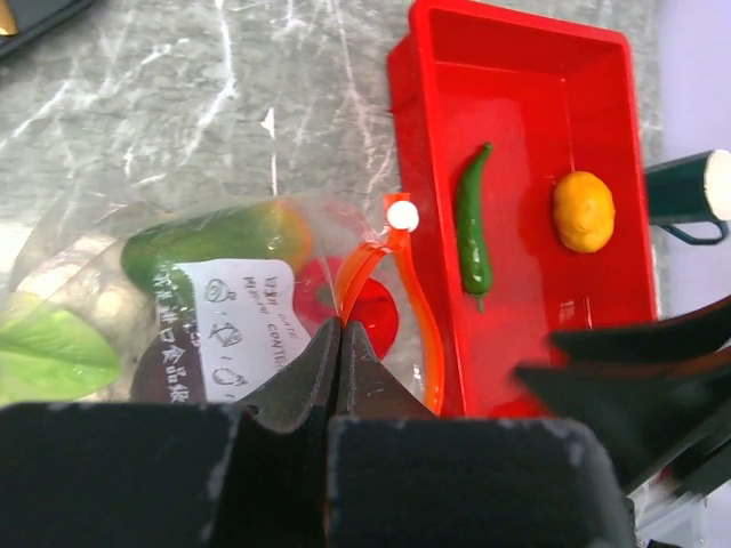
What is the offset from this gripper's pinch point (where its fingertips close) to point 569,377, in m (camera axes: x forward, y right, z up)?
(0.086, 0.115, -0.035)

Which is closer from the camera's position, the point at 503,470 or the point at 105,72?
the point at 503,470

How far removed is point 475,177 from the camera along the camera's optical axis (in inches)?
17.49

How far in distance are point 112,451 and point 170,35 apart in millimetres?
384

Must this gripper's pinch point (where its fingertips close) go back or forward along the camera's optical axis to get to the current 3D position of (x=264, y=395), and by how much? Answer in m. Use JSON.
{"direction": "back", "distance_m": 0.065}

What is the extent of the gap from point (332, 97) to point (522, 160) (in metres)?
0.235

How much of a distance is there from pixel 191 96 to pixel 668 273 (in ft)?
2.275

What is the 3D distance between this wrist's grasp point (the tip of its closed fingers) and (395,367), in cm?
28.4

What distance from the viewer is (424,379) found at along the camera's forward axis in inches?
17.25

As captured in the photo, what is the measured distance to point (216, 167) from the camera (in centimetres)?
35.0

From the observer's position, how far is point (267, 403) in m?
0.080

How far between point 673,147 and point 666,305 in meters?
0.243

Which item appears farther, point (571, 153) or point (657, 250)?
point (657, 250)

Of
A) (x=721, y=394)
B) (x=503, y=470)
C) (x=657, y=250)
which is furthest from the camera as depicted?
(x=657, y=250)

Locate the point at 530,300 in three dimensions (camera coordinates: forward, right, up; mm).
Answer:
(508, 190, -27)

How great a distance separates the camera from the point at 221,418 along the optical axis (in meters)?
0.035

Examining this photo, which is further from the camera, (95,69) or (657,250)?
(657,250)

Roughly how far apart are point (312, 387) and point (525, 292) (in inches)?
18.05

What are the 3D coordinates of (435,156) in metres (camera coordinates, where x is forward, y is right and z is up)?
(0.356, 0.057, 0.096)

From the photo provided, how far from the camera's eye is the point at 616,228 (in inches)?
20.22

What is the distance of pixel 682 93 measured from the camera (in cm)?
66.9

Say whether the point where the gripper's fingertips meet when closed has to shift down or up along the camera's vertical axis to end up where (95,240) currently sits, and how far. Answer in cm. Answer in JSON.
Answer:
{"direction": "up", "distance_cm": 4.3}

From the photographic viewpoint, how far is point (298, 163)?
382mm

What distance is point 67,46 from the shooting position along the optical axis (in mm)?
304

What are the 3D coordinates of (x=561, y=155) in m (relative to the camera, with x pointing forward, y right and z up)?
(0.537, 0.238, 0.146)

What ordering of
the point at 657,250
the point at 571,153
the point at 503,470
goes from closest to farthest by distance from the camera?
1. the point at 503,470
2. the point at 571,153
3. the point at 657,250
